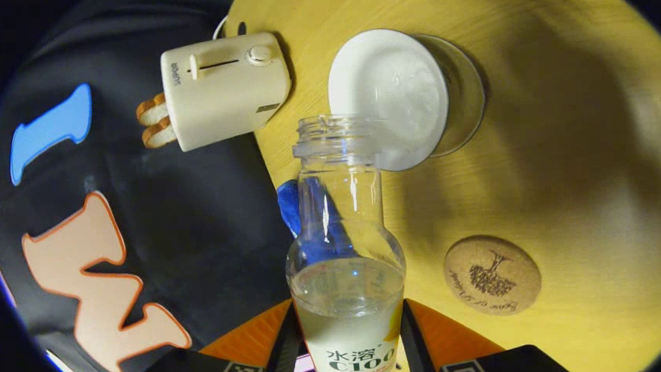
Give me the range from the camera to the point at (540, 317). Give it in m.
0.127 m
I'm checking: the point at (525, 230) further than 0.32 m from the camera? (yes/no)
no
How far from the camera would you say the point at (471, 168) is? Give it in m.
0.152 m
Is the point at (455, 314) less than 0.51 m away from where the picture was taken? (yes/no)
yes
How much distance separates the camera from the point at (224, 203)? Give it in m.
0.447 m
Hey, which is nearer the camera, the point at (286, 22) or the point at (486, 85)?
the point at (486, 85)
